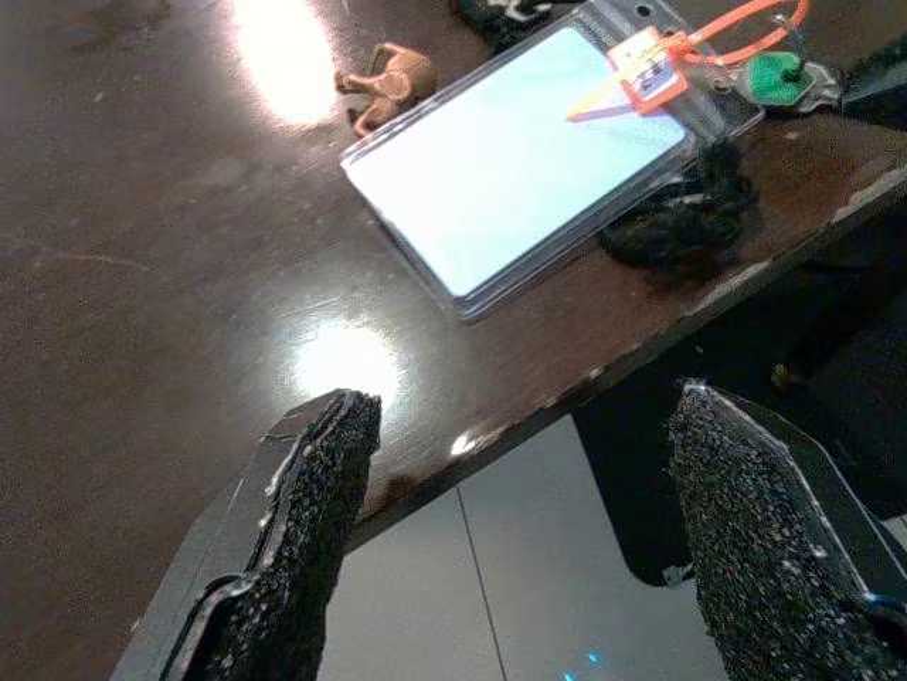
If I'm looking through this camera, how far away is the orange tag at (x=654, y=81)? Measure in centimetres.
17.0 cm
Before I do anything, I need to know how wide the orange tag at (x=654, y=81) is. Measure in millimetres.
16 mm
